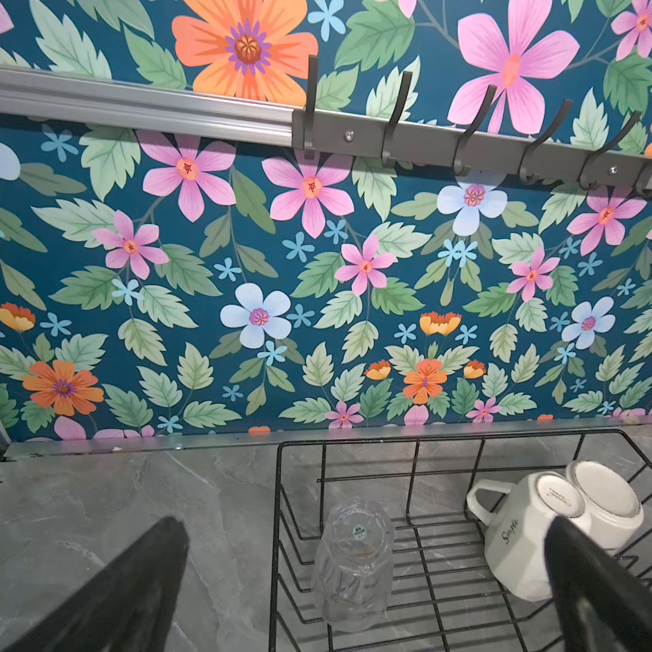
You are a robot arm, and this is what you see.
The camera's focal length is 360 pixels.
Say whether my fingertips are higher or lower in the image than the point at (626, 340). Lower
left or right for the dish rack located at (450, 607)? Right
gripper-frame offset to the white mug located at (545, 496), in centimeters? Right by 17.2 cm, down by 21.1 cm and forward by 18.6 cm
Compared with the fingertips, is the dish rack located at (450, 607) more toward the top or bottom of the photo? Bottom
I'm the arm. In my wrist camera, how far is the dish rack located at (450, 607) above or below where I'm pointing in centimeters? Down by 34.4 cm
